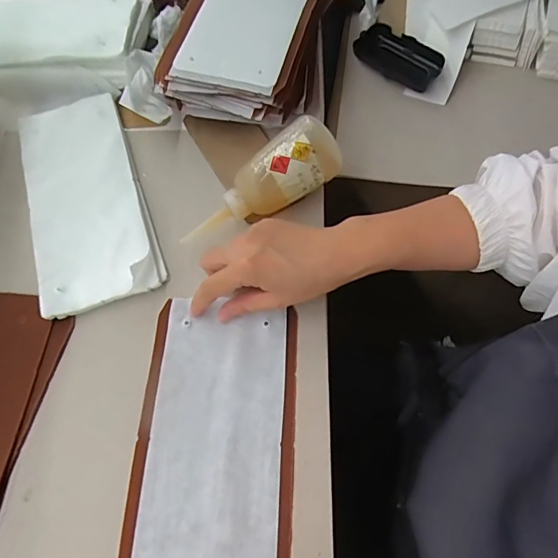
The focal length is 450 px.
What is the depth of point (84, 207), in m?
0.46
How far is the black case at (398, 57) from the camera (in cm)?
55.9
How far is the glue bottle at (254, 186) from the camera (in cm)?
44.3
